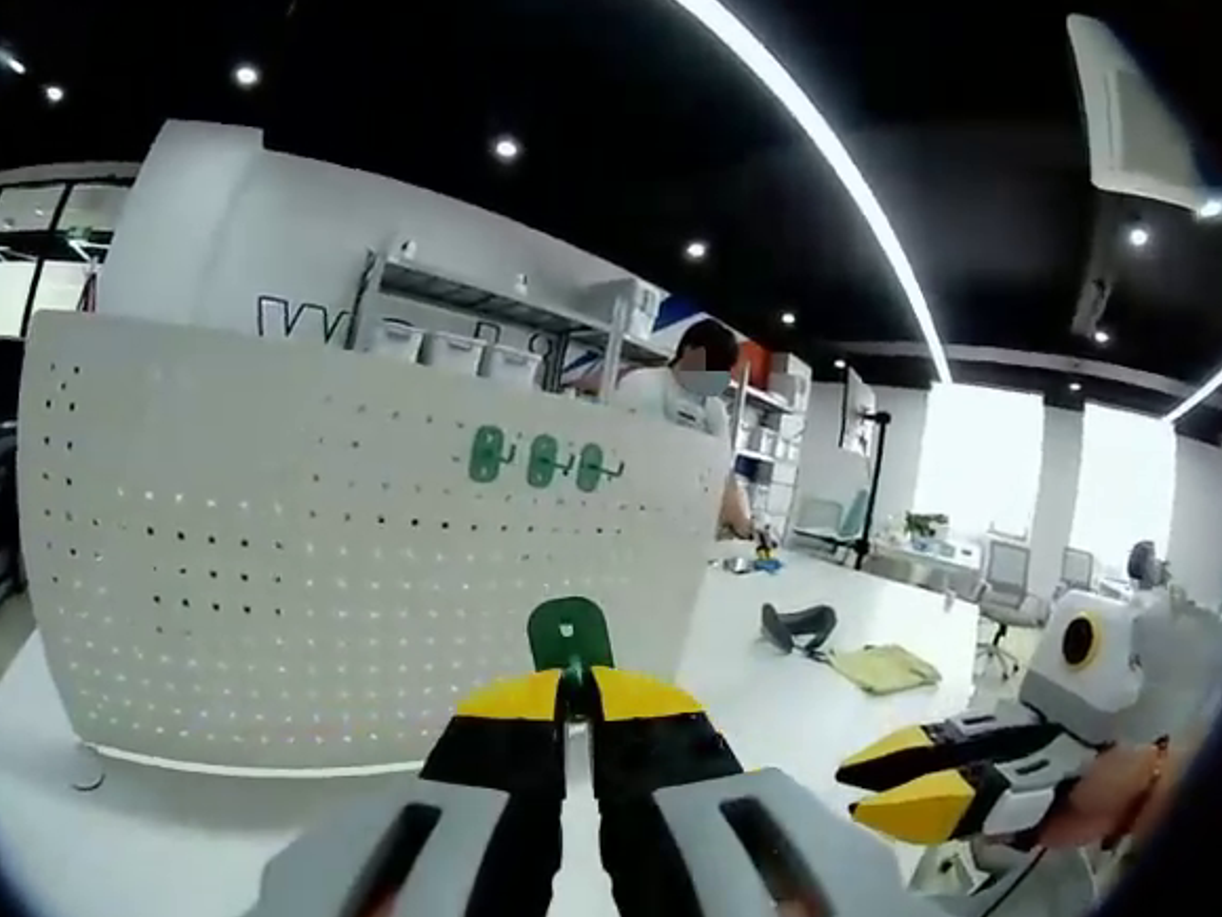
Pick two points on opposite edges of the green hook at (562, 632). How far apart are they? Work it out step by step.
Actual span ≈ 2.3 cm
Edge pixels: (529, 634), (607, 631)
Span in pixels = √((607 - 529)² + (634 - 631)²) = 78 px
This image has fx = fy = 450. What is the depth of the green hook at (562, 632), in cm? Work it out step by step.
Distance from the camera = focal length · actual span / span in pixels = 450 · 2.3 / 78 = 13.3 cm
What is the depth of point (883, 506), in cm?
432.6
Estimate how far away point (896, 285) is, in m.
3.075
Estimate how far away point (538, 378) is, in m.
3.200
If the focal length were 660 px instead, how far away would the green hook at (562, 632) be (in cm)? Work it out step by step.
Distance from the camera = focal length · actual span / span in pixels = 660 · 2.3 / 78 = 19.5 cm
